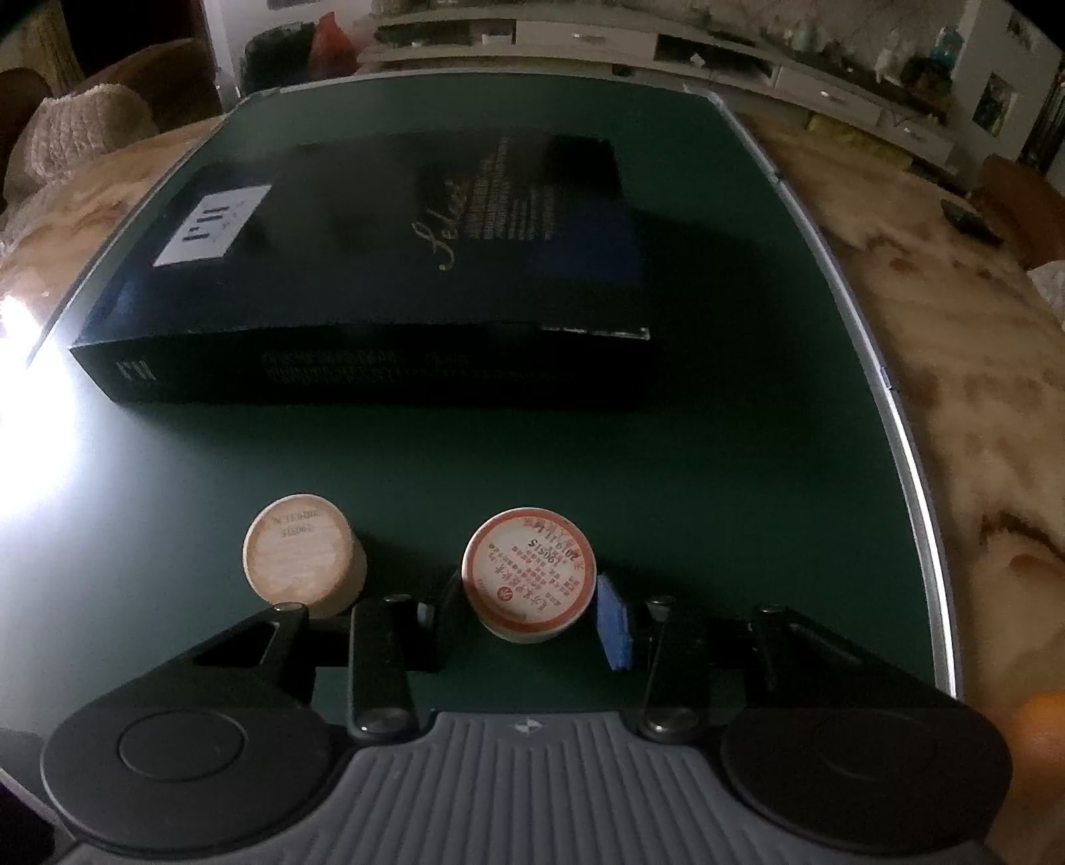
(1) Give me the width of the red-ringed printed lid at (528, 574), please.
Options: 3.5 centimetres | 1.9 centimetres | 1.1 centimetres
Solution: 3.5 centimetres
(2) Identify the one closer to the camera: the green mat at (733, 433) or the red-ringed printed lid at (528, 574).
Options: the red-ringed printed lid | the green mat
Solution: the red-ringed printed lid
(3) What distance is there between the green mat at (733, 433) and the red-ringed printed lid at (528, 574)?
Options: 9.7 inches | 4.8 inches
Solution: 4.8 inches
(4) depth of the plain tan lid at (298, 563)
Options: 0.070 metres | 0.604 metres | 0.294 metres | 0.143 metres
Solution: 0.143 metres
